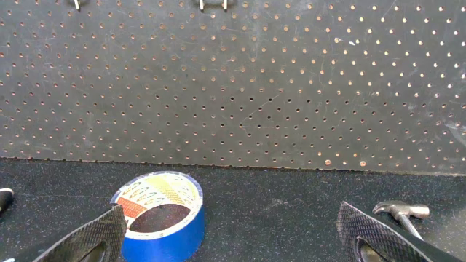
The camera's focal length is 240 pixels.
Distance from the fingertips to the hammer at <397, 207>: 26.4 centimetres.
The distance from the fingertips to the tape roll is 21.0 centimetres.
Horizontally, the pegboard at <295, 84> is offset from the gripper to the right.
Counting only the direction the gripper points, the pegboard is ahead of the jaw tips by 23.7 centimetres.
